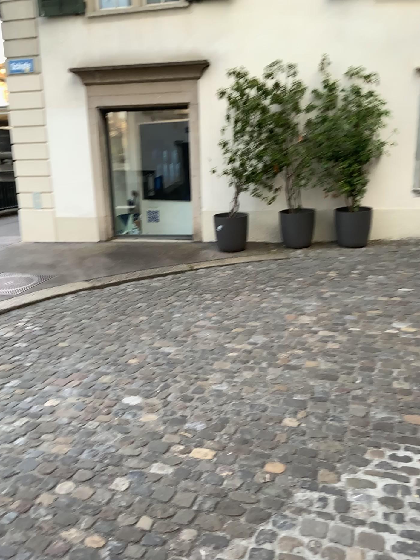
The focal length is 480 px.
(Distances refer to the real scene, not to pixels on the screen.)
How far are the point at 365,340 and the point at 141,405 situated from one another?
184cm

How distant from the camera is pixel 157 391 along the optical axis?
314 cm

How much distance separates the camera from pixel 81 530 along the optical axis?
2.02m

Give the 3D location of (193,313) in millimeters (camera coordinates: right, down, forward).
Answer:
(-163, 324, 4613)

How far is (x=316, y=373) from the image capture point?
3236 mm

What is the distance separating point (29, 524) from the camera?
2078 millimetres

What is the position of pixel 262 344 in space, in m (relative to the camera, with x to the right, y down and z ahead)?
(0.42, 0.51, 3.79)

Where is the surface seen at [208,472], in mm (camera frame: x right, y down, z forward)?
(-6, 931, 2317)

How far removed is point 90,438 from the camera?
8.77 ft

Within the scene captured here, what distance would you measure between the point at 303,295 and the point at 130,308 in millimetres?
1776

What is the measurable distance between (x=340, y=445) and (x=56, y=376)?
81.6 inches

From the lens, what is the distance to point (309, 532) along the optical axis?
75.3 inches

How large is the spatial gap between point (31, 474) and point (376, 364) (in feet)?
7.46

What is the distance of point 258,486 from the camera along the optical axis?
2.20 metres

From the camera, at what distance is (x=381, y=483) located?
2167 millimetres

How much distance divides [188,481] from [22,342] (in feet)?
8.25

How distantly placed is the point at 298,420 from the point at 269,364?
2.50 ft

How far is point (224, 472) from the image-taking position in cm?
231
